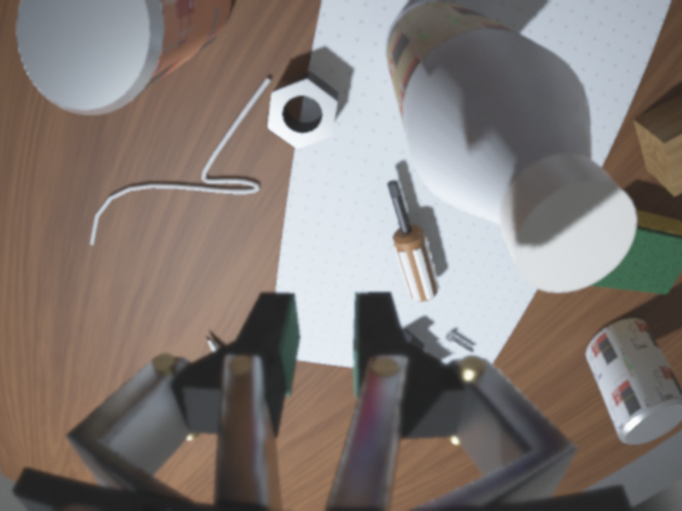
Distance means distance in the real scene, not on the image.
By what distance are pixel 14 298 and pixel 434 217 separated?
42.8 cm

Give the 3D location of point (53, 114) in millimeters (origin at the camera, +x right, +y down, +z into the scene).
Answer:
(-212, -102, 271)

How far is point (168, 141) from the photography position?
287 mm

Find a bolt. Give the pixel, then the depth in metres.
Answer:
[459,342], 0.392 metres

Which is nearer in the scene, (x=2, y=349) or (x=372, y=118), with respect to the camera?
(x=372, y=118)

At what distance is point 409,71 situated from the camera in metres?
0.149

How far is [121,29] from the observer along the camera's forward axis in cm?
14.1

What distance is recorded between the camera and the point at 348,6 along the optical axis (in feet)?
0.760

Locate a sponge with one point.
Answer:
(652, 256)

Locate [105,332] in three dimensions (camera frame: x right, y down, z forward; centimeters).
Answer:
(-24.1, 7.8, 41.1)

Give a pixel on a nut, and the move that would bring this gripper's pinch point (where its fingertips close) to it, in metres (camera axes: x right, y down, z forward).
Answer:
(296, 127), offset (-0.025, -0.093, 0.165)

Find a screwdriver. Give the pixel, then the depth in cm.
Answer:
(412, 251), 30.9 cm

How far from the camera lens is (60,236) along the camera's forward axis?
0.338 meters

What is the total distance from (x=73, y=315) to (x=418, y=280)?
1.120ft

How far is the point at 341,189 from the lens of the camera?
0.307 metres

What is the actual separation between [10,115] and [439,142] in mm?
329

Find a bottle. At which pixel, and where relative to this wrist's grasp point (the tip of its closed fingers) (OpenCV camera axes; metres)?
(503, 131), offset (0.044, -0.045, 0.000)

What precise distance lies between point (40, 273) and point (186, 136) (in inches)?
8.82

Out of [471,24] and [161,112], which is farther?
[161,112]

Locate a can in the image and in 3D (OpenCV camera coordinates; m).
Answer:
(111, 46), at (-0.090, -0.080, 0.145)

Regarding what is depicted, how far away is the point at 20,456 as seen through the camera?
0.664 metres

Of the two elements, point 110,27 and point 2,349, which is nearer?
point 110,27

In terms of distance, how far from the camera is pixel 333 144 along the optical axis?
287 mm
